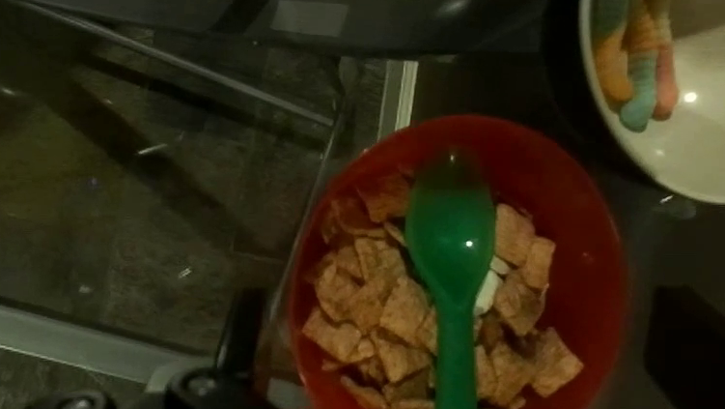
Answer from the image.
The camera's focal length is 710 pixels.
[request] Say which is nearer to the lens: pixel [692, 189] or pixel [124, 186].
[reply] pixel [692, 189]
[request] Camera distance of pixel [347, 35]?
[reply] 52.2 cm
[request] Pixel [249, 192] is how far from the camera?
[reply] 101.1 cm
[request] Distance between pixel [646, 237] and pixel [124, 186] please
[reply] 77.9 cm
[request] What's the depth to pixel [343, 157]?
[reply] 103.8 cm
